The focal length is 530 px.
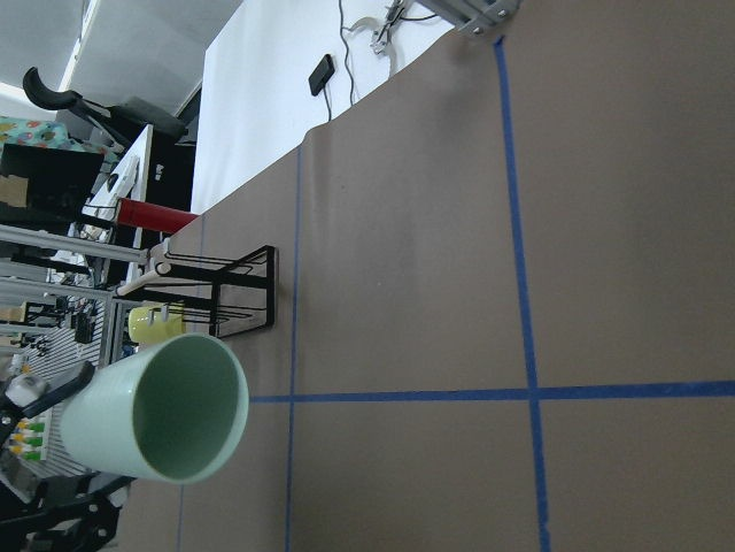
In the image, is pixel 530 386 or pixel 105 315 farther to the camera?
pixel 105 315

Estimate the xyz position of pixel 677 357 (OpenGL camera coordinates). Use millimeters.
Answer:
(212, -57, -363)

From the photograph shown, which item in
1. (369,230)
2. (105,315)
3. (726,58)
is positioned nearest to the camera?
(726,58)

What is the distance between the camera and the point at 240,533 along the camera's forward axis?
81.0 centimetres

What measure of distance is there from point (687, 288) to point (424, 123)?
34.6 centimetres

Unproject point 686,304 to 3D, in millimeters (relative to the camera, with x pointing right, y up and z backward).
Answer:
(219, -21, -364)

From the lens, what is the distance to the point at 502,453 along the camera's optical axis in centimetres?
46.1

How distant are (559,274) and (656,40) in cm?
19.5

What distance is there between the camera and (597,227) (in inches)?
16.70

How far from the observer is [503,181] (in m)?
0.507

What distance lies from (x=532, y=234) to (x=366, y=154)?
0.292 metres

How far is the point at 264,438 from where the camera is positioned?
795 millimetres

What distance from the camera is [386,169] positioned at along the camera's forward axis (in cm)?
65.6

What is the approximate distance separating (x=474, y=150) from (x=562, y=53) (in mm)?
118

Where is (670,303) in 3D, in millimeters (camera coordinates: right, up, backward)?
(212, -20, -372)

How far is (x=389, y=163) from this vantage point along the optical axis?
65.3 centimetres

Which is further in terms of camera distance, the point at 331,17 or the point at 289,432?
the point at 331,17

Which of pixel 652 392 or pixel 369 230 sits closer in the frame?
pixel 652 392

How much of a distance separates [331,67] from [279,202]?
12.49 inches

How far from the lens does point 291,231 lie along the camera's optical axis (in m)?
0.828

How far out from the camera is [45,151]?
6.015ft

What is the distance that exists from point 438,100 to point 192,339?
417mm

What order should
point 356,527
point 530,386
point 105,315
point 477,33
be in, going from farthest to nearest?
point 105,315 → point 356,527 → point 477,33 → point 530,386
